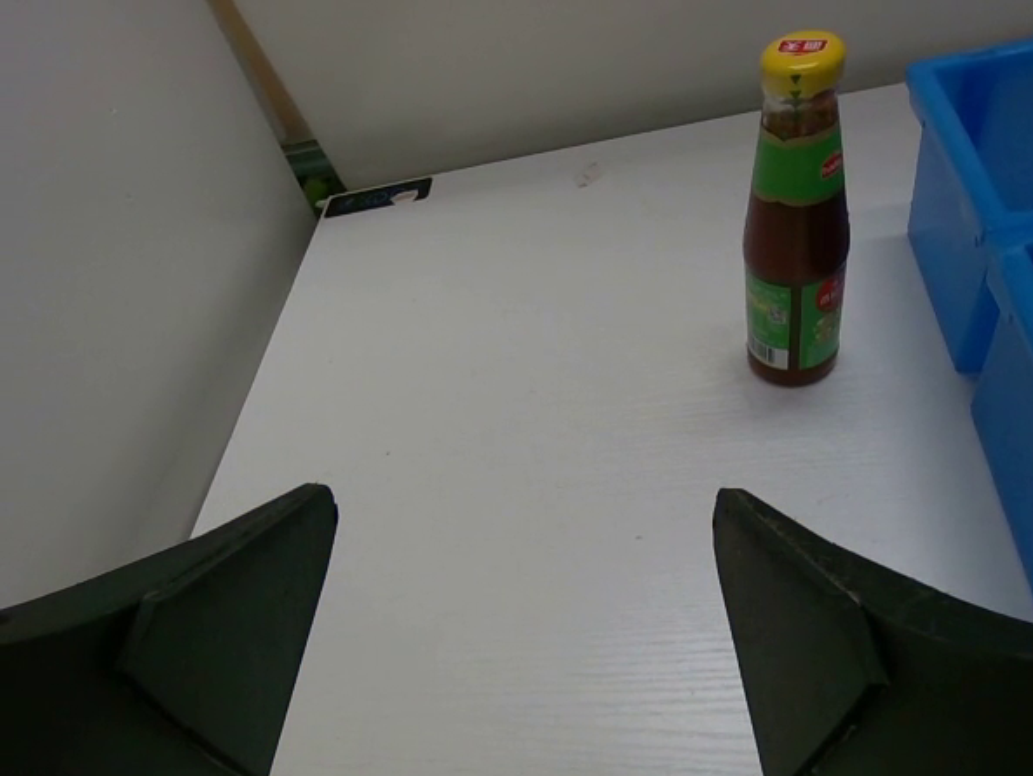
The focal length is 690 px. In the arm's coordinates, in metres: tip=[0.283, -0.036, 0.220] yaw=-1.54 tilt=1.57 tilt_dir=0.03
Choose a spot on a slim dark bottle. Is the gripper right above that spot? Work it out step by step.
Slim dark bottle: at (795, 234)
Spot straight below the gripper: (636, 751)
Gap right in the picture ≈ 0.105 m
Gap up in the picture ≈ 0.199 m
Picture right, in the arm's axes = (cos(yaw), sin(yaw)) = (cos(-1.54), sin(-1.54)) = (0.031, -1.000)
Picture up, in the arm's axes = (-sin(yaw), cos(yaw)) = (1.000, 0.031)
Move = gap right × picture right + gap up × picture up = 0.105 × (0.031, -1.000) + 0.199 × (1.000, 0.031) = (0.202, -0.099) m
Goal = tip + move = (0.283, -0.036) + (0.202, -0.099) = (0.485, -0.135) m
Distance to move = √(0.202² + (-0.099)²) = 0.225 m
Lined up (within 0.02 m)? 0.225 ≥ 0.02, so no
